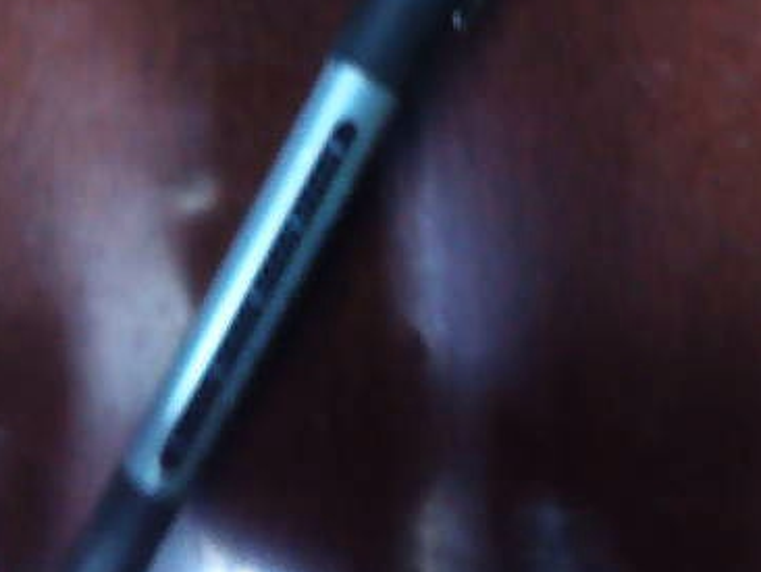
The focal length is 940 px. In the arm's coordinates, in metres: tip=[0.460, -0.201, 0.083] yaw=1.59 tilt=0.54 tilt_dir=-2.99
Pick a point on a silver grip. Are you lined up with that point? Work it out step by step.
Silver grip: pixel (281, 252)
Where the gripper would land: (280, 454)
Error right in the image ~ 0.001 m
Error up in the image ~ 0.026 m
Image right, in the arm's axes = (cos(yaw), sin(yaw)) = (cos(1.59), sin(1.59)) = (-0.019, 1.000)
Image up, in the arm's axes = (-sin(yaw), cos(yaw)) = (-1.000, -0.019)
Move = error right * image right + error up * image up = 0.001 * (-0.019, 1.000) + 0.026 * (-1.000, -0.019) = (-0.026, 0.001) m
New position = tip + move = (0.460, -0.201) + (-0.026, 0.001) = (0.434, -0.200) m
Distance to move = sqrt((-0.026)**2 + 0.001**2) = 0.026 m
Lined up (within 0.02 m)? 0.026 >= 0.02, so no
